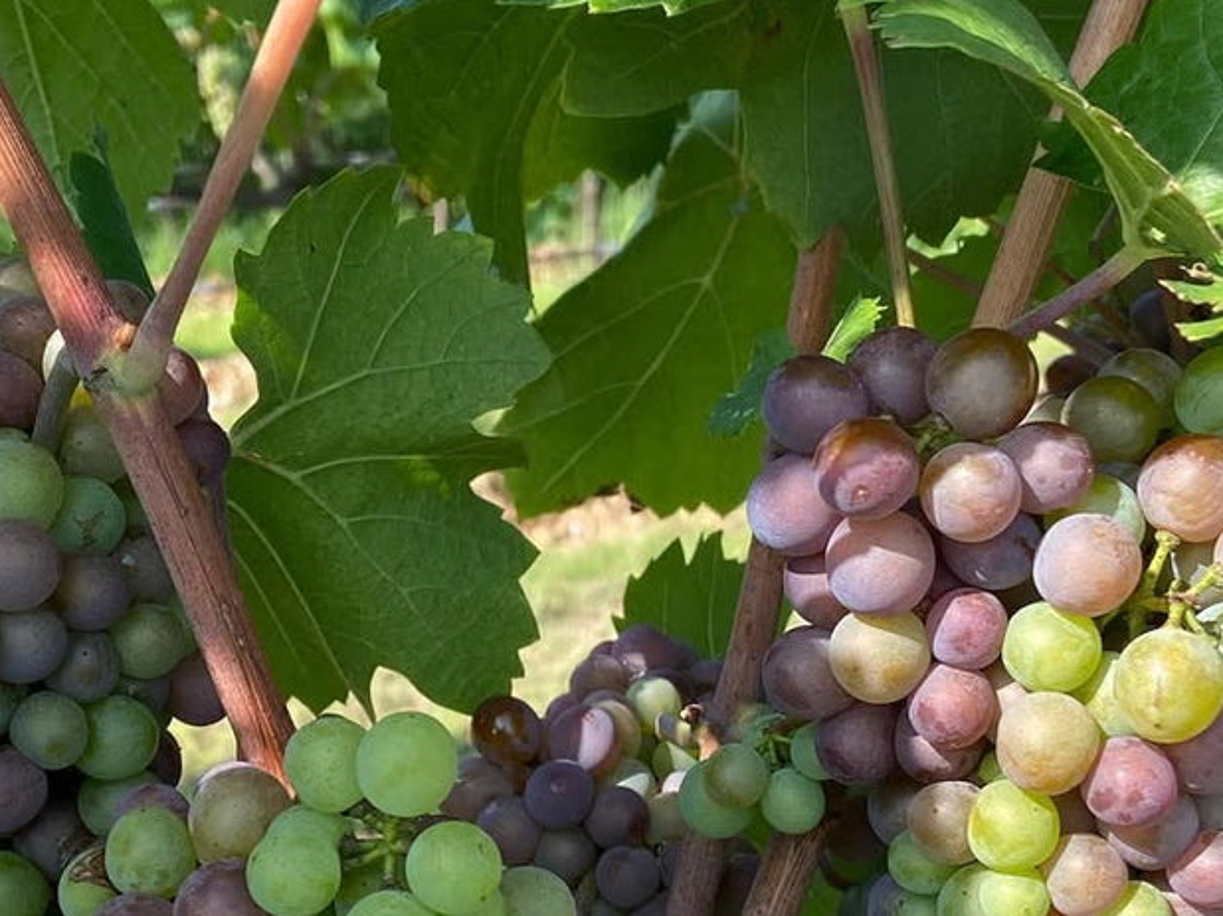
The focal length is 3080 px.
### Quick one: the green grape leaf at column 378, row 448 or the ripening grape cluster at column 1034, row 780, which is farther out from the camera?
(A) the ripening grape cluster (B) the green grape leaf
(B) the green grape leaf

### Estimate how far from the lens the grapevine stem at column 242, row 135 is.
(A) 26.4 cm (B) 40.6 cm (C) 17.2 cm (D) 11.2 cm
(B) 40.6 cm

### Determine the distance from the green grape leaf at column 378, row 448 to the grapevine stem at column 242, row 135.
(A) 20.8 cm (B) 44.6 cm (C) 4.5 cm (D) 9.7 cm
(D) 9.7 cm

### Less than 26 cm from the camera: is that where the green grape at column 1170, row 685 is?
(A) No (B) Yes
(A) No

